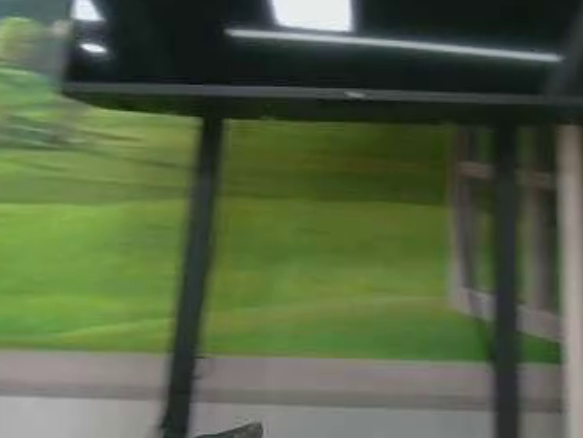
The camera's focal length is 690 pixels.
* **further back: the spot at pixel column 426, row 304 or the spot at pixel column 89, row 138:** the spot at pixel column 89, row 138
* **the spot at pixel column 96, row 30 depth estimate:** 1.21 m
* **distance camera to the spot at pixel column 419, row 143:** 1.33 m
* **sensor-to-spot at pixel column 530, row 29 distance:** 1.10 m
* **the spot at pixel column 465, row 29 depth (from camera):** 1.12 m
* **the spot at pixel column 520, row 221 z distance from camera:** 1.23 m
* **the spot at pixel column 419, row 143 to the spot at pixel column 520, row 221 straight line:** 0.25 m
